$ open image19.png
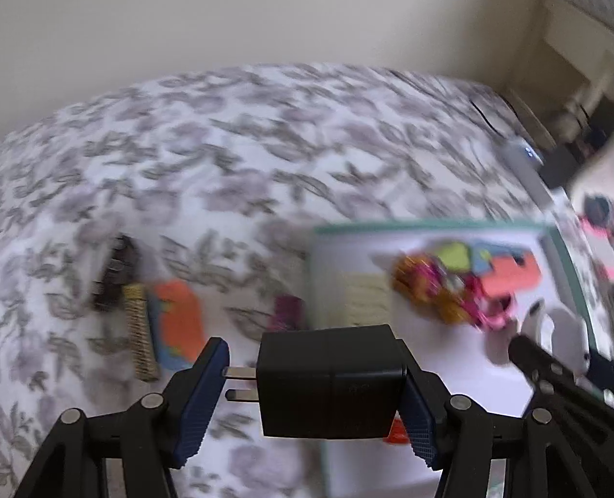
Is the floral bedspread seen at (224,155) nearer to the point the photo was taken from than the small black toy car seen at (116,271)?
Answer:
no
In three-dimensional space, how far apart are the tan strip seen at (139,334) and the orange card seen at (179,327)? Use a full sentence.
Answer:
The distance of the tan strip seen at (139,334) from the orange card seen at (179,327) is about 35 mm.
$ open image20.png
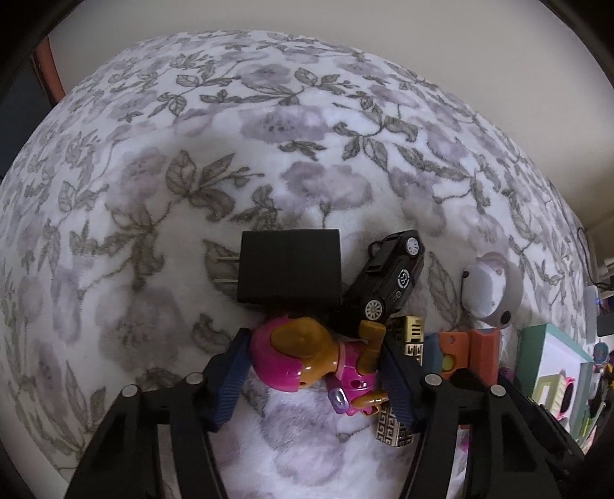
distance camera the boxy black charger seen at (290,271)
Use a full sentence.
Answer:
The depth at the boxy black charger seen at (290,271) is 111 mm.
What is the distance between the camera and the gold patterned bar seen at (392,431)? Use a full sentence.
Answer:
From the viewpoint of this photo, the gold patterned bar seen at (392,431) is 105 mm away.
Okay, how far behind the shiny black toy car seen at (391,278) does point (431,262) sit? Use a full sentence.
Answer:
The additional distance from the camera to point (431,262), beyond the shiny black toy car seen at (391,278), is 41 mm.
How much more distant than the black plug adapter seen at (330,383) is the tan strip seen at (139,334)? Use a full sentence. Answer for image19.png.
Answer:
Behind the black plug adapter seen at (330,383), at a greater camera distance, sits the tan strip seen at (139,334), by 109 mm.
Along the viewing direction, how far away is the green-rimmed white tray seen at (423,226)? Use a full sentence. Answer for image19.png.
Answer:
The range from the camera to the green-rimmed white tray seen at (423,226) is 248 mm.
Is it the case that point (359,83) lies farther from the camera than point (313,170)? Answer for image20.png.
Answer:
yes
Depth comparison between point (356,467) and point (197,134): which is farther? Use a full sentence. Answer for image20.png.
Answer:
Measured from the camera, the farther of point (356,467) and point (197,134) is point (197,134).
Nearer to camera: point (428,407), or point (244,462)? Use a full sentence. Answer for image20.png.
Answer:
Comparing point (428,407) and point (244,462), the smaller distance from the camera belongs to point (428,407).
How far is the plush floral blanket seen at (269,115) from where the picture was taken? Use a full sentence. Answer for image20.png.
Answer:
In camera coordinates, the plush floral blanket seen at (269,115) has a depth of 163 mm.
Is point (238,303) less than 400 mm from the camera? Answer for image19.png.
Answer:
yes
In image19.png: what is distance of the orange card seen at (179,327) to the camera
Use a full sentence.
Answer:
The distance from the camera to the orange card seen at (179,327) is 201 mm.
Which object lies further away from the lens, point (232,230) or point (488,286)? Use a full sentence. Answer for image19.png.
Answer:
Measured from the camera, the farther of point (232,230) and point (488,286) is point (232,230).
